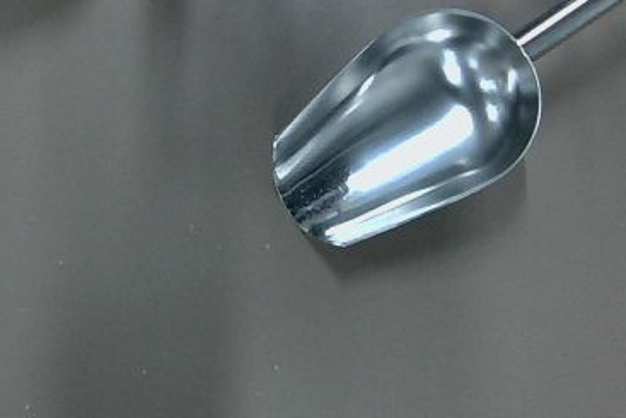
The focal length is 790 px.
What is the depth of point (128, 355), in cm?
41.9
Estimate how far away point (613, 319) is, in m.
0.41
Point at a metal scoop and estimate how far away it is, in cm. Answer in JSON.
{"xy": [434, 111], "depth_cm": 41.4}
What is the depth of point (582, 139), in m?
0.43
